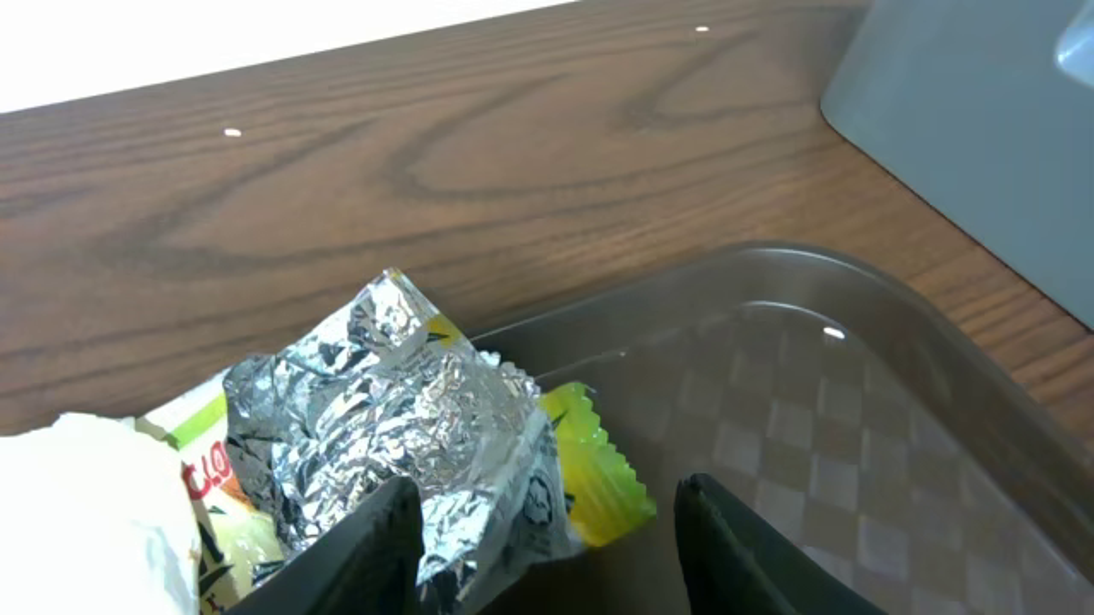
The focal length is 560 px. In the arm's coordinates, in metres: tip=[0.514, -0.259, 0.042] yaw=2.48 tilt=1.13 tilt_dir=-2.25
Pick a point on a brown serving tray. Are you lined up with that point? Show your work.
Brown serving tray: at (804, 410)
Going straight down, the gripper lands at: (537, 571)
Gap right in the image: about 0.075 m
Gap up in the image: about 0.043 m
Image right, in the arm's axes = (cos(yaw), sin(yaw)) = (cos(2.48), sin(2.48)) = (-0.789, 0.614)
Image up, in the arm's axes = (-sin(yaw), cos(yaw)) = (-0.614, -0.789)
Move = gap right * image right + gap up * image up = 0.075 * (-0.789, 0.614) + 0.043 * (-0.614, -0.789) = (-0.086, 0.012) m
Target = tip + move = (0.514, -0.259) + (-0.086, 0.012) = (0.428, -0.247) m
Distance to move = sqrt((-0.086)^2 + 0.012^2) = 0.087 m
Lined up (within 0.02 m)? 0.087 >= 0.02, so no
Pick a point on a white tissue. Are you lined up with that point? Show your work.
White tissue: at (86, 511)
Going straight down, the gripper lands at: (537, 571)
Gap right in the image: about -0.091 m
Gap up in the image: about 0.003 m
Image right, in the arm's axes = (cos(yaw), sin(yaw)) = (cos(2.48), sin(2.48)) = (-0.789, 0.614)
Image up, in the arm's axes = (-sin(yaw), cos(yaw)) = (-0.614, -0.789)
Move = gap right * image right + gap up * image up = -0.091 * (-0.789, 0.614) + 0.003 * (-0.614, -0.789) = (0.070, -0.058) m
Target = tip + move = (0.514, -0.259) + (0.070, -0.058) = (0.584, -0.317) m
Distance to move = sqrt(0.070^2 + (-0.058)^2) = 0.091 m
Lined up (within 0.02 m)? 0.091 >= 0.02, so no
